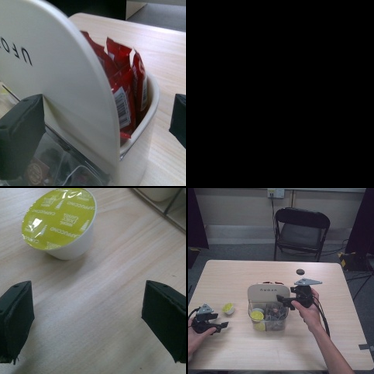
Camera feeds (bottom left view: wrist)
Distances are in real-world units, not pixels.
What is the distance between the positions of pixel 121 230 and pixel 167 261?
0.05m

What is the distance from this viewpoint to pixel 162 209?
184 millimetres

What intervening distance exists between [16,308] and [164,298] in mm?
68

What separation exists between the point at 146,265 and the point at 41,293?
9.1 centimetres

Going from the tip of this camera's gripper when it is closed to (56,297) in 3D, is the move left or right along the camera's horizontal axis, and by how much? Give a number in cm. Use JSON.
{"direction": "left", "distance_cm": 2.1}

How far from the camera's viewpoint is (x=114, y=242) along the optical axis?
0.512ft

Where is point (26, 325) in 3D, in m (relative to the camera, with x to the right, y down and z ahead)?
(-0.034, 0.022, 0.080)

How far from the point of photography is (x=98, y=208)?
17.4 centimetres

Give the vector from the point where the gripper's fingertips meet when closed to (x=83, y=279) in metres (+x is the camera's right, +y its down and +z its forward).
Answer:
(-0.003, -0.008, 0.018)

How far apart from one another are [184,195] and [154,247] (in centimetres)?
9.3

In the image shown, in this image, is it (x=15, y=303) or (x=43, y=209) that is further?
(x=43, y=209)

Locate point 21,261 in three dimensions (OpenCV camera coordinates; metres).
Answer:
(-0.057, -0.015, 0.128)

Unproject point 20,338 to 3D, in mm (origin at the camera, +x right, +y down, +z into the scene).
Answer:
(-33, 26, 74)

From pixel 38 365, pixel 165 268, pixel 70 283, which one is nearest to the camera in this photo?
pixel 38 365

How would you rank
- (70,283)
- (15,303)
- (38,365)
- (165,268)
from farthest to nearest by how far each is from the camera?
(165,268)
(70,283)
(38,365)
(15,303)

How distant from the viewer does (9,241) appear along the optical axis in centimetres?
13.5

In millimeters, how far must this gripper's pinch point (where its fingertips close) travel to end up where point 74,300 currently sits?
14

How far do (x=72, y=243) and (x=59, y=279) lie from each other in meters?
0.03

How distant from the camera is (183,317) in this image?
0.07 m

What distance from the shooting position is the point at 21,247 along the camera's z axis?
13.4cm

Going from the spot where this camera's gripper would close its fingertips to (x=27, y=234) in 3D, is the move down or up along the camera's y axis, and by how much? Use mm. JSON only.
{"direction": "up", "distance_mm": 40}

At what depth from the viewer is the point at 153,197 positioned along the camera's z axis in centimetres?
18.5

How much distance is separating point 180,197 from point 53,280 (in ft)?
0.58

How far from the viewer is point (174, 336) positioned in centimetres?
7.8

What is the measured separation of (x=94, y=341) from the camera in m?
0.11

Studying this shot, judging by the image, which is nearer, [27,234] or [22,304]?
[22,304]

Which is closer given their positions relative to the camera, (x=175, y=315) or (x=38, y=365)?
(x=175, y=315)
